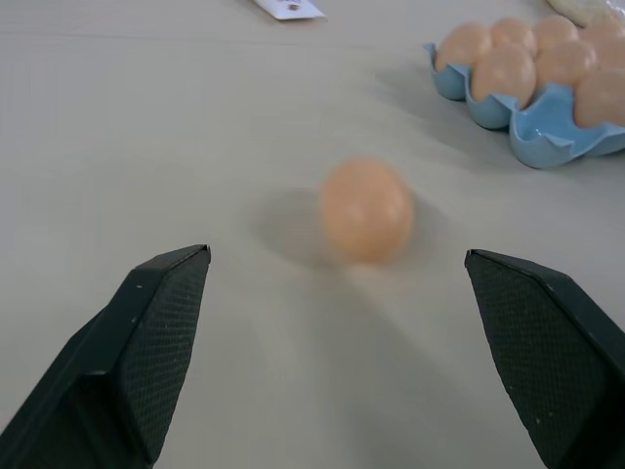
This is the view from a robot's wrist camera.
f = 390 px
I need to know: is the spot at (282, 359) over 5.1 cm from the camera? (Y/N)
Y.
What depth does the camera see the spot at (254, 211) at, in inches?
The depth is 6.8 in.
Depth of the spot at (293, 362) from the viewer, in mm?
Approximately 123 mm.
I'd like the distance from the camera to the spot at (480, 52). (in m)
About 0.267 m from the camera.
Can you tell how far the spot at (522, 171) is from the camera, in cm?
22.0 cm.
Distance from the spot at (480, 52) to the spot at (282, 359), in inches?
Somewhere around 10.2 in.
